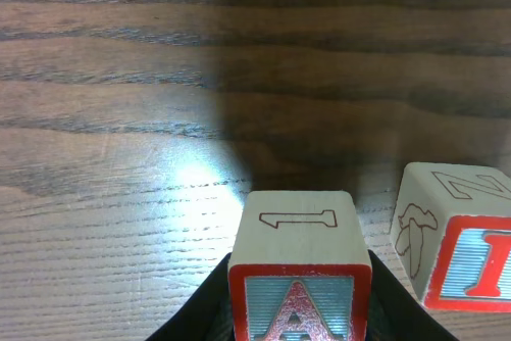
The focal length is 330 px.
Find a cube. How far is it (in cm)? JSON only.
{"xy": [475, 233], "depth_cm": 7.6}
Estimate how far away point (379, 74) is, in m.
0.094
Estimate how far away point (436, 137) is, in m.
0.102
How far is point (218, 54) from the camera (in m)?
0.092
